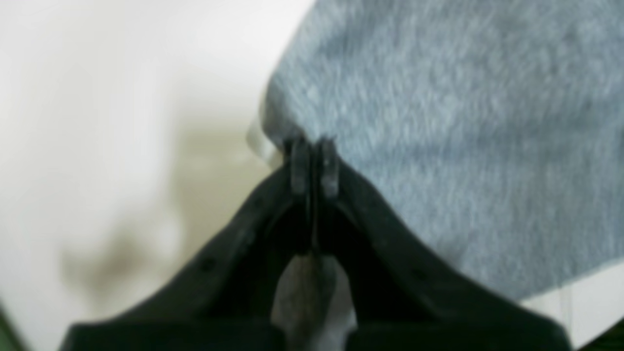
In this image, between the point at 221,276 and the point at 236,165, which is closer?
the point at 221,276

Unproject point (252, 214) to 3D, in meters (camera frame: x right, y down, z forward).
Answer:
(-0.019, 0.011, 0.078)

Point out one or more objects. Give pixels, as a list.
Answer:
- t-shirt (463,122)
- table (97,97)

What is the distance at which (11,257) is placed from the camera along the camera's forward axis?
12.5cm

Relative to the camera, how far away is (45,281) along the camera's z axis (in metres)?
0.129

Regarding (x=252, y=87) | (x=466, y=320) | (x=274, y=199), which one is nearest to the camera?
(x=466, y=320)

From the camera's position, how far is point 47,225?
12.3cm

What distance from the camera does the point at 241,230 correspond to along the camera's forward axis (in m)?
0.072

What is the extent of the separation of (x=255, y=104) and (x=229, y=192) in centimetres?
4.4

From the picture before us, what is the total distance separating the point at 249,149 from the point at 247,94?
2.5 centimetres

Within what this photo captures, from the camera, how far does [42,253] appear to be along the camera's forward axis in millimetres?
126

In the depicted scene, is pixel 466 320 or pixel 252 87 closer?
pixel 466 320

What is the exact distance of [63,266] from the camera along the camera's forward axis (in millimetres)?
129

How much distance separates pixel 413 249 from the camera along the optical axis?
0.064 metres

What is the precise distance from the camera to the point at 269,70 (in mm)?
116

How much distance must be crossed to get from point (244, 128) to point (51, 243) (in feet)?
0.359

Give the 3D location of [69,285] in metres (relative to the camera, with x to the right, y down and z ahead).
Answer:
(-0.125, 0.054, 0.131)
